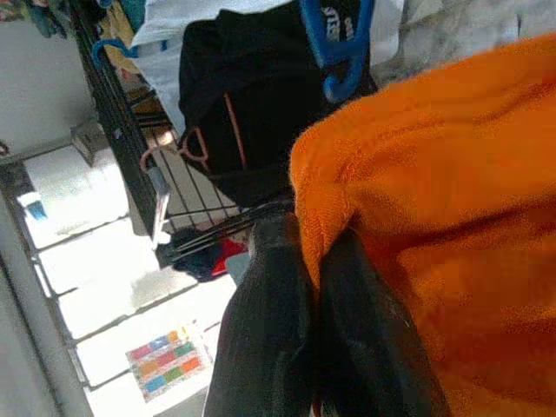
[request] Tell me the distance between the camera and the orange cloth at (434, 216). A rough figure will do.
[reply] approximately 0.09 m
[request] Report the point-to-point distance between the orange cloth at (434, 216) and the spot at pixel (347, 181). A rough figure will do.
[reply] approximately 0.03 m
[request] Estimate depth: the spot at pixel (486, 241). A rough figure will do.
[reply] approximately 0.10 m
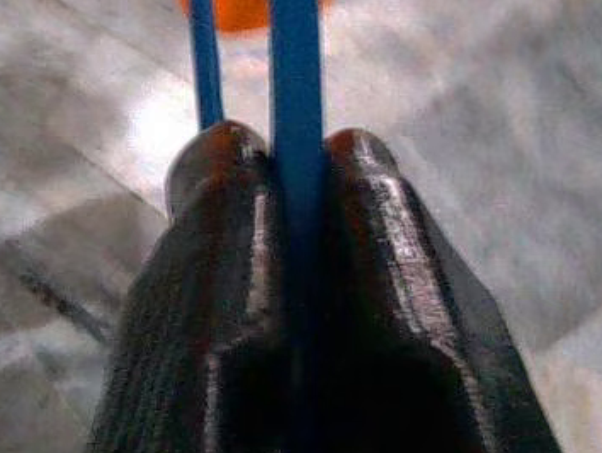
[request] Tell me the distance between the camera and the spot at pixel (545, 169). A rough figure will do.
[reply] approximately 0.82 m
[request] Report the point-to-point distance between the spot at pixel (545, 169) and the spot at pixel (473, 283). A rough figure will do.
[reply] approximately 0.80 m
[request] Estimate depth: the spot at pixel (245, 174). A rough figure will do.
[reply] approximately 0.08 m
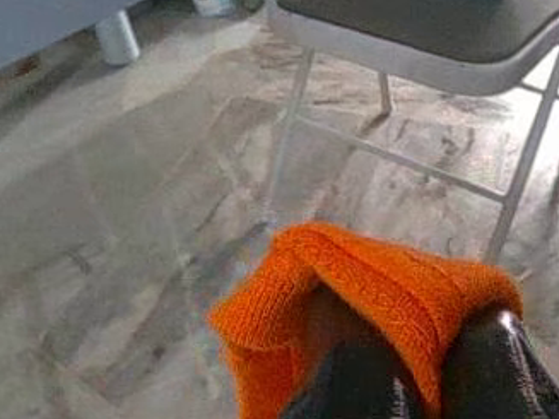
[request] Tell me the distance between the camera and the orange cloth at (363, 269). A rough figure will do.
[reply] approximately 0.08 m
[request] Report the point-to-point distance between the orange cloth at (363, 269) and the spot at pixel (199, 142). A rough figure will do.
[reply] approximately 1.29 m
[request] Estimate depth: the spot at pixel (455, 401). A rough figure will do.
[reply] approximately 0.07 m
